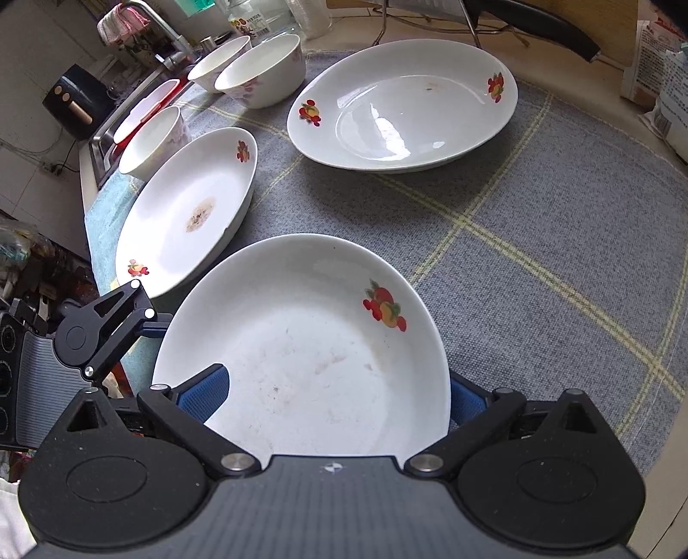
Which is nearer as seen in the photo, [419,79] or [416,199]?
[416,199]

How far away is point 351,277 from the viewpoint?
0.154 metres

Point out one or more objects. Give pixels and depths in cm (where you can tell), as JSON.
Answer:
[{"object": "soiled plate", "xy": [189, 211], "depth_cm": 28.4}, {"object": "bowls", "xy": [262, 71]}, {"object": "oval dish", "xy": [404, 108], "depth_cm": 22.6}, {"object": "mat", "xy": [538, 258], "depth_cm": 15.4}]

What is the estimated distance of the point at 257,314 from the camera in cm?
18.0

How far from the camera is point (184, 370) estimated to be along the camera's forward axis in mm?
174

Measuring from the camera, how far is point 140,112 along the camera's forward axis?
595 mm

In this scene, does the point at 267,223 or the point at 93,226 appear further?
the point at 93,226

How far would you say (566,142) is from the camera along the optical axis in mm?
165

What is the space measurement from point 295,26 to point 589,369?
0.606 metres

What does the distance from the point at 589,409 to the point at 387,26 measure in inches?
17.77

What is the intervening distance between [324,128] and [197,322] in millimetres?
183

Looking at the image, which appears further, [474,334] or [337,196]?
[337,196]

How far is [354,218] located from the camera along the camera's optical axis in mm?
213

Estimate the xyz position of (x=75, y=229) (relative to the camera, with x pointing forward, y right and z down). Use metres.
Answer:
(1.496, -1.614, -0.411)

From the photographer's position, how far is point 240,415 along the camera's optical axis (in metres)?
0.182

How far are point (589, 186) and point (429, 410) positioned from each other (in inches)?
6.98

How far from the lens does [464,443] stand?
6.2 centimetres

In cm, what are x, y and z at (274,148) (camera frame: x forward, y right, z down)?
(27.8, -5.5, -13.8)
